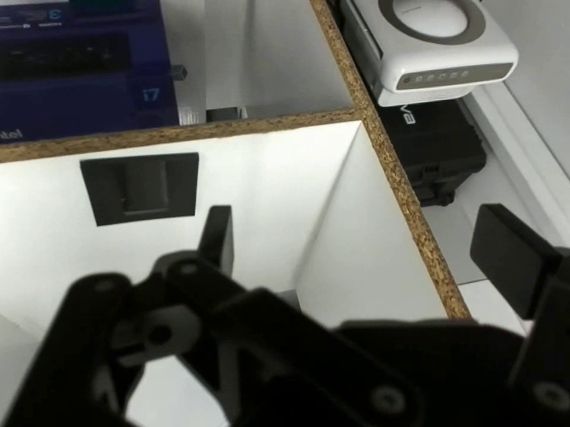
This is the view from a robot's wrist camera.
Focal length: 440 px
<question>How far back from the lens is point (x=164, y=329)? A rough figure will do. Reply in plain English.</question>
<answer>From the lens, point (x=164, y=329) is about 10 centimetres away.</answer>
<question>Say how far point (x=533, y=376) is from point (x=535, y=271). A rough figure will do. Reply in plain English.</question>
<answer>Going straight from point (x=533, y=376) to point (x=535, y=271) covers 6 centimetres.</answer>
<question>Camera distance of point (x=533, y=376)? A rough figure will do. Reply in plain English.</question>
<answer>The range from the camera to point (x=533, y=376) is 7 centimetres.</answer>
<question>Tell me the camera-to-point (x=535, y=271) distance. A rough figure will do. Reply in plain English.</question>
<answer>In camera coordinates, point (x=535, y=271) has a depth of 12 centimetres.</answer>
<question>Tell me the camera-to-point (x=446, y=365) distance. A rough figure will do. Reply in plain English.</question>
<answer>The distance between the lens and point (x=446, y=365) is 8 centimetres.</answer>
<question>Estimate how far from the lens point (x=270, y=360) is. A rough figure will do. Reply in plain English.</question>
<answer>Along the camera's viewing axis, point (x=270, y=360) is 8 centimetres out.</answer>
